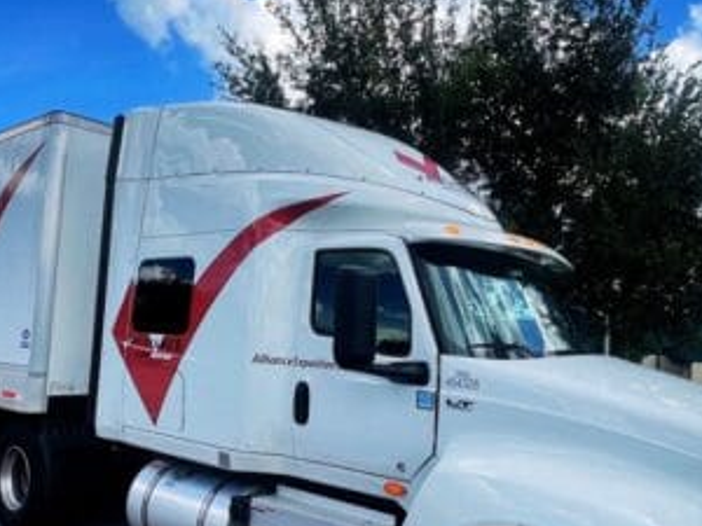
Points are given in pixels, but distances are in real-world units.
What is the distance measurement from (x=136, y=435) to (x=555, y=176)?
21.7ft

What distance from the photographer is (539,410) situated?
3.75 meters

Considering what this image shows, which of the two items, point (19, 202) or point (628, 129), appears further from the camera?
point (628, 129)

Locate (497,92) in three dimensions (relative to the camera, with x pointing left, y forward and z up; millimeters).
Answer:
(-1878, 10199, 2224)

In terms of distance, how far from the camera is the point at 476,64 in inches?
397

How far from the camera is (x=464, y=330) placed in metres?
4.25

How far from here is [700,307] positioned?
9543mm

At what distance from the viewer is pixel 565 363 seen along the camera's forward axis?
4.24 meters

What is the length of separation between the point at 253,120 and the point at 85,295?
2307 millimetres

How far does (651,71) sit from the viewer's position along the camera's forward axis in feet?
32.9

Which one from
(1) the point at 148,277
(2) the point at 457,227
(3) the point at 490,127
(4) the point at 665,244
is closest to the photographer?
(2) the point at 457,227

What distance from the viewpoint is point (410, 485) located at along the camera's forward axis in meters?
4.08

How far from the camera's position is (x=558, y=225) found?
978cm

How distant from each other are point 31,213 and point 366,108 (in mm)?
5638

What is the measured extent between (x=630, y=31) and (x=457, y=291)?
699 centimetres

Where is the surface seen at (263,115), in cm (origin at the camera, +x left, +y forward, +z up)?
(64, 538, 104)

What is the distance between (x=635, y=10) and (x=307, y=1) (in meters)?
4.60

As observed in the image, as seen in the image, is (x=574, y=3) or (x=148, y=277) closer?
(x=148, y=277)

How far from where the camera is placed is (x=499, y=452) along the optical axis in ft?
12.3

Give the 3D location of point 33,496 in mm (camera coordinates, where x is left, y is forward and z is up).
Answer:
(2738, 6163, -2015)

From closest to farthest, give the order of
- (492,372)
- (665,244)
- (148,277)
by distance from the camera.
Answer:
(492,372)
(148,277)
(665,244)

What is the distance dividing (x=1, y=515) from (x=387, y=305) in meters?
4.47

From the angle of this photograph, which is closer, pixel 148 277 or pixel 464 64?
pixel 148 277
